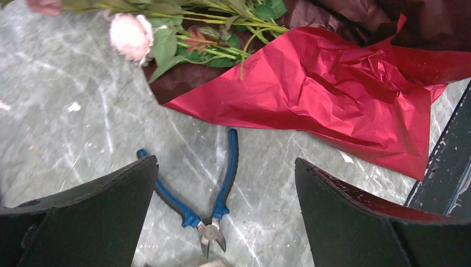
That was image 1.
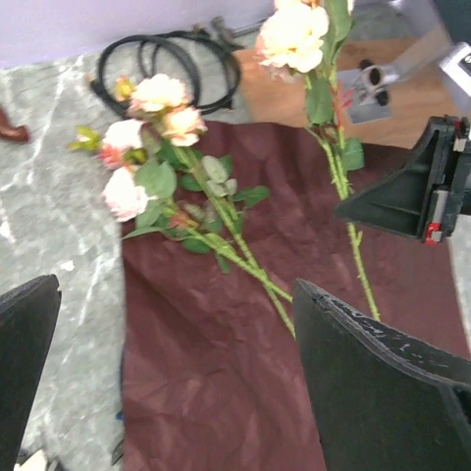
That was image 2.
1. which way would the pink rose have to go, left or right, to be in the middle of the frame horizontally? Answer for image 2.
right
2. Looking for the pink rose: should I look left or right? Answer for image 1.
left
